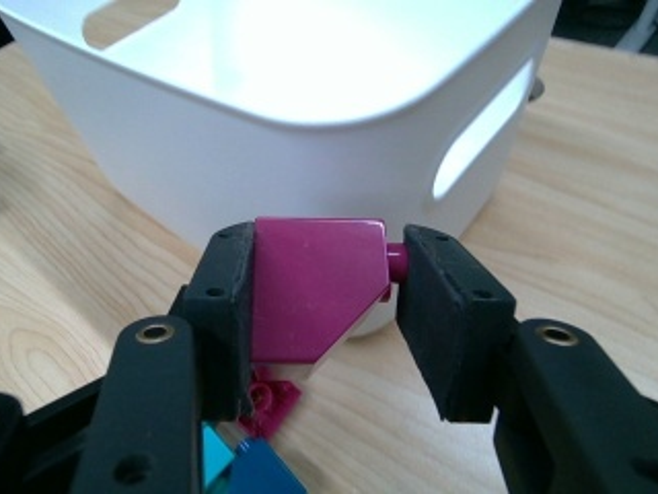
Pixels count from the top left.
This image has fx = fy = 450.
Prompt: Point to a magenta slanted brick, then give the depth in m.
Response: column 311, row 287, 0.097 m

Prompt: Depth order question: does the surface at column 239, row 346 come after the surface at column 44, row 134 going away from the camera? Return a boolean.
Response: false

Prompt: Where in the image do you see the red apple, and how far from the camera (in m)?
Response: I can't tell, because I don't see any red apple.

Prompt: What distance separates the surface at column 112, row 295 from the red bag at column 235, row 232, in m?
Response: I can't see the red bag here.

